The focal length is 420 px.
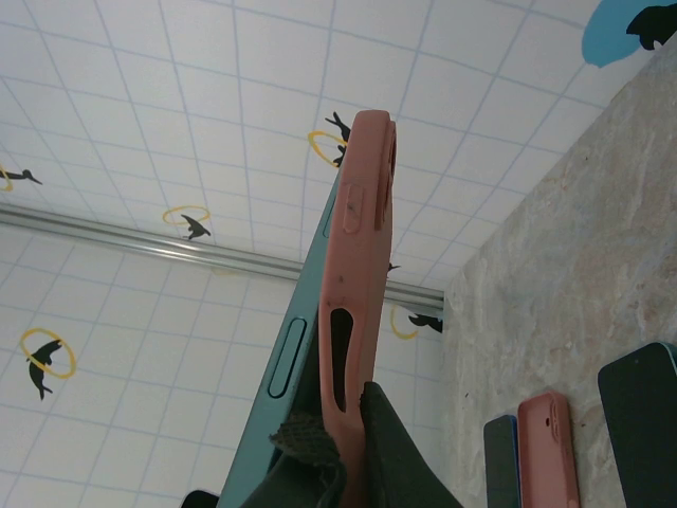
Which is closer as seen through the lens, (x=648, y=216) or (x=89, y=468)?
(x=648, y=216)

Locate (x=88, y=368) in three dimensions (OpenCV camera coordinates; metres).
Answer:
(-0.431, 0.193, 0.694)

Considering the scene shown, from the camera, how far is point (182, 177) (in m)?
0.63

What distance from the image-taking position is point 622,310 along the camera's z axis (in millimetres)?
321

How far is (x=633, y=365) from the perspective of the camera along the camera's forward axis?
0.937 feet

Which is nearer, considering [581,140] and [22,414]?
[581,140]

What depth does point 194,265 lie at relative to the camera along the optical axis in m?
0.81

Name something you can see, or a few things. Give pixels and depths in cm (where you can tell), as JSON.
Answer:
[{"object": "teal phone", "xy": [290, 349]}, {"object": "case", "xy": [360, 266], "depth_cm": 9.2}]

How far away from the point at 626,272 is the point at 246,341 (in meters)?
0.61

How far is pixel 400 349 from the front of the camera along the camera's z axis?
792mm

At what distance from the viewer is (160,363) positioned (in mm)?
716

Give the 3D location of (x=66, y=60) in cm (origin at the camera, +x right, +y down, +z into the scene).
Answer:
(-31.9, -22.4, 47.2)

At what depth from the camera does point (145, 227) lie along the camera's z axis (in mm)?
780

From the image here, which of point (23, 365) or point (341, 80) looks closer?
point (341, 80)

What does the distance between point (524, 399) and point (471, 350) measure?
0.16 metres

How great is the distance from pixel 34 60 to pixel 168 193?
0.802 ft

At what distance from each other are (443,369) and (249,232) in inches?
16.27

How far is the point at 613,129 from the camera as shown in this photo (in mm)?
377
